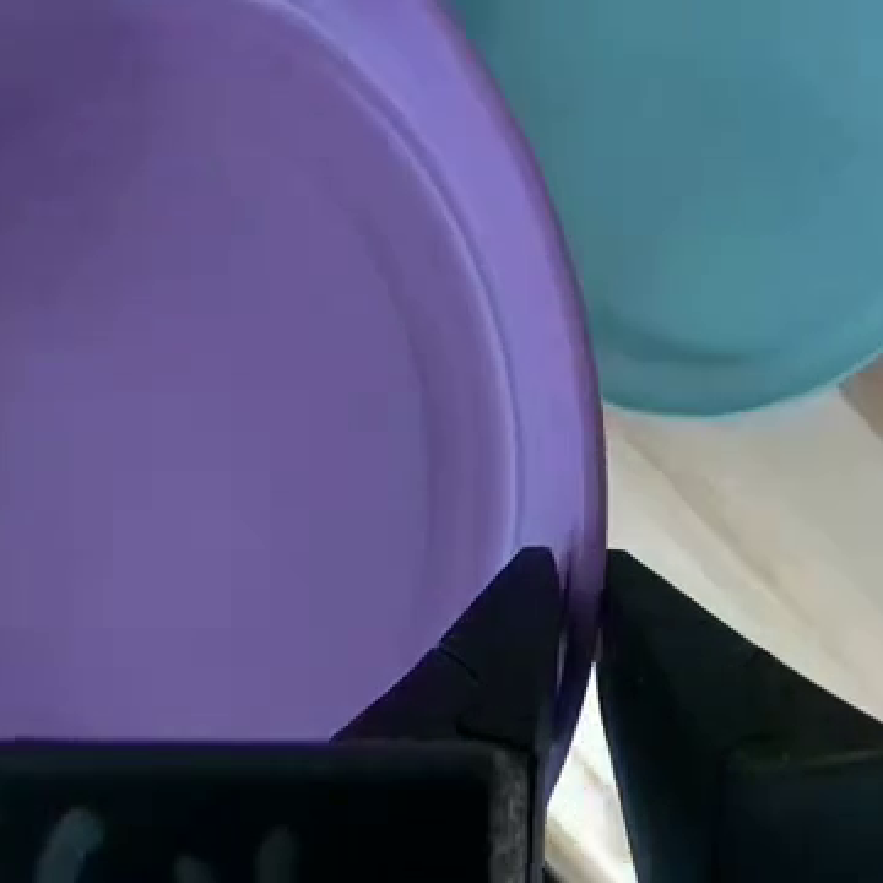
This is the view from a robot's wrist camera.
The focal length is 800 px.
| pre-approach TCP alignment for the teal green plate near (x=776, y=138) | right: 6.4cm, up: 6.1cm |
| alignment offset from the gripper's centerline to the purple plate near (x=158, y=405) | left: 7.6cm, up: 1.3cm |
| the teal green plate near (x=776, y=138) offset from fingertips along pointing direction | 14.2cm |
